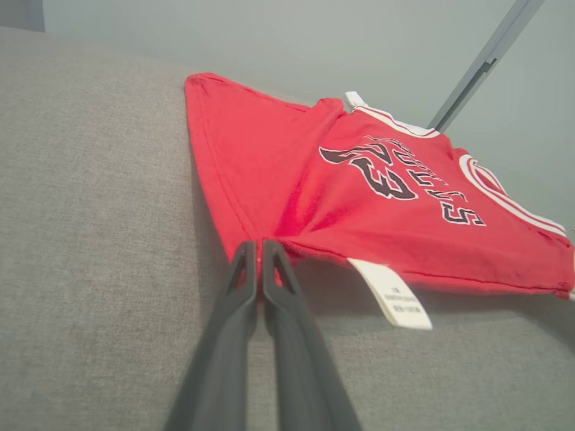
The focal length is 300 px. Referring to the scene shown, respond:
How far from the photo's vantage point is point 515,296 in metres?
0.256

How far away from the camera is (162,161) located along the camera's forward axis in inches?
8.06

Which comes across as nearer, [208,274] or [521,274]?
[208,274]

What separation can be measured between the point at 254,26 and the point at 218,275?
1.994ft

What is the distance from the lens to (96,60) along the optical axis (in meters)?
0.287

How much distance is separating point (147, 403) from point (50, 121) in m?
0.197

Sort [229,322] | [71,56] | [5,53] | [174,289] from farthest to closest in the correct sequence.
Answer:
1. [71,56]
2. [5,53]
3. [174,289]
4. [229,322]

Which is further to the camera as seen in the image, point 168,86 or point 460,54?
point 460,54

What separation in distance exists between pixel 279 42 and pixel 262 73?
0.240ft

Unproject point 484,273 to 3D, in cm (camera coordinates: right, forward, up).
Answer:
(12.8, 20.3, -3.8)

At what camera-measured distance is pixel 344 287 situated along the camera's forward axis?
19.1 centimetres

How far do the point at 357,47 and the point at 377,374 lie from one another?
2.238ft

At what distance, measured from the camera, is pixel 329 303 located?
18.0cm

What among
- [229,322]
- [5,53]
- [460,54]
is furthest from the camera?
[460,54]

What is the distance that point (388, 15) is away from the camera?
0.620m

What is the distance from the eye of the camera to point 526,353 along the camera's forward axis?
22.2cm

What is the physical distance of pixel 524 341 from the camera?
0.228 m

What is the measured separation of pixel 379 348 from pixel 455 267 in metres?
0.070

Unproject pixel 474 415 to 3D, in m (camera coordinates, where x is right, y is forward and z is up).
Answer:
(0.108, 0.176, -0.115)

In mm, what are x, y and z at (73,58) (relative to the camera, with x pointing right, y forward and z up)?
(-217, 274, 160)

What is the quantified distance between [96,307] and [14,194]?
8.4 cm

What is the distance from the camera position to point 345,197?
0.219 metres

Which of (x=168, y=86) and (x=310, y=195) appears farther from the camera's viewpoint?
(x=168, y=86)
